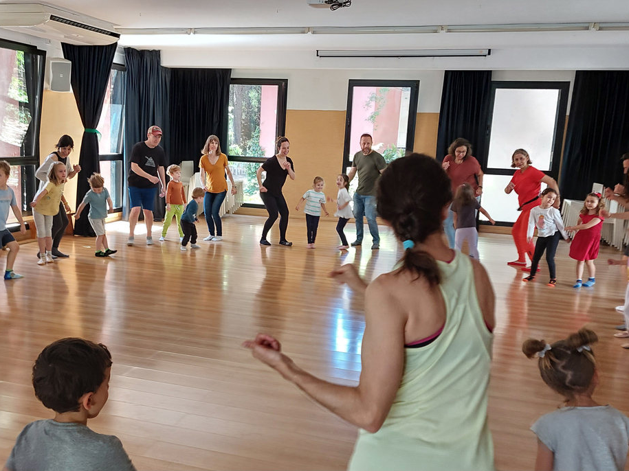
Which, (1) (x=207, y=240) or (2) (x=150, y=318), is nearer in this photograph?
(2) (x=150, y=318)

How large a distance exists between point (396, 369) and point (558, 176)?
9267 millimetres

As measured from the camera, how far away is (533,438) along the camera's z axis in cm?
277

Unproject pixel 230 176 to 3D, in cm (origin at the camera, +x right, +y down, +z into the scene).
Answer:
(-120, -84, 797)

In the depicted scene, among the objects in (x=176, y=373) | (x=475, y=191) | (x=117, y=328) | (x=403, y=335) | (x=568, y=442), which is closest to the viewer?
(x=403, y=335)

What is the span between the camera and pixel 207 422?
8.99 ft

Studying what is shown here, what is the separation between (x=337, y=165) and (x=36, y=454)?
8946mm

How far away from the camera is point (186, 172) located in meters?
9.90

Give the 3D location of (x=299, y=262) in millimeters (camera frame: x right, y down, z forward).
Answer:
(-180, 322, 6650)

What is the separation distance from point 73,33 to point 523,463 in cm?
658

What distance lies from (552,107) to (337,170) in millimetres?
3678

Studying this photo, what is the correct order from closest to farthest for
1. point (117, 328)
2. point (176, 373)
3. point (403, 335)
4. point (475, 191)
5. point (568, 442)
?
point (403, 335)
point (568, 442)
point (176, 373)
point (117, 328)
point (475, 191)

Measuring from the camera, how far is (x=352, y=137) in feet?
32.6

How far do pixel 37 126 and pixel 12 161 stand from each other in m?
0.61

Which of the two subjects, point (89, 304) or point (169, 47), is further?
point (169, 47)

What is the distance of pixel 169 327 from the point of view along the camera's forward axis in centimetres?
412

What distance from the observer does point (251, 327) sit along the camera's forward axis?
13.9ft

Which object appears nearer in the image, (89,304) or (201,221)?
(89,304)

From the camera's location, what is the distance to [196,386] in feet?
10.3

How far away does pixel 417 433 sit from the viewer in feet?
3.49

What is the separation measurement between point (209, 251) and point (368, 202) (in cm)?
225

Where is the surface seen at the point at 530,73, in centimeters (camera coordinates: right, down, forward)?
(349, -262, 918)

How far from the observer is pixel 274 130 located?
10.2 meters
